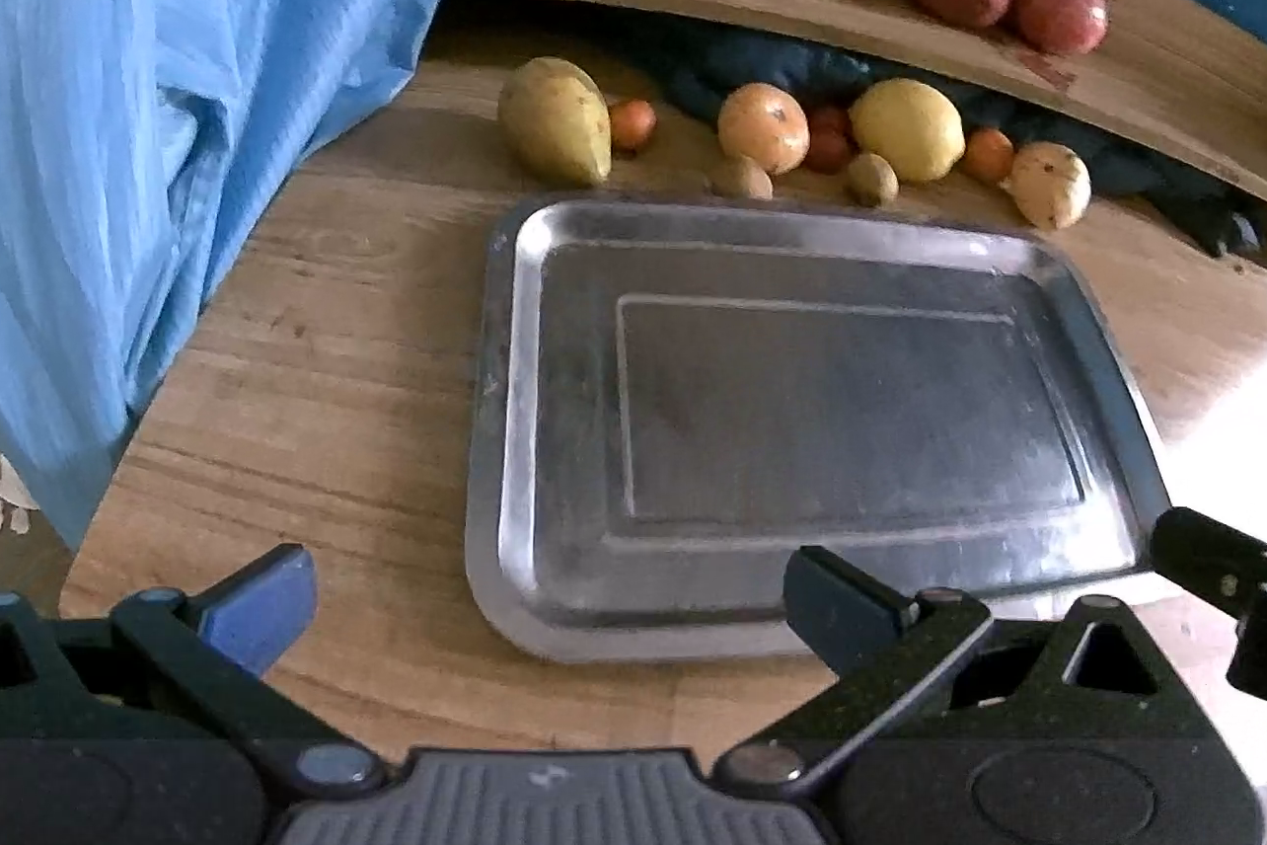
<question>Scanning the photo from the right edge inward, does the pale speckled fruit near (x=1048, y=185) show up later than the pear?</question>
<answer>No</answer>
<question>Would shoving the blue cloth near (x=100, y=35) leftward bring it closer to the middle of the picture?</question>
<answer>No</answer>
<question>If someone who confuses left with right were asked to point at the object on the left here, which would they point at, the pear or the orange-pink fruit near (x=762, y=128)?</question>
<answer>The orange-pink fruit</answer>
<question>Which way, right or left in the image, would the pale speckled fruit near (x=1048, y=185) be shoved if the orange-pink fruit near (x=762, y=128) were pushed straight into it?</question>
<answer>Right</answer>
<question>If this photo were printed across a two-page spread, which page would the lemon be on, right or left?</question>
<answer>Right</answer>
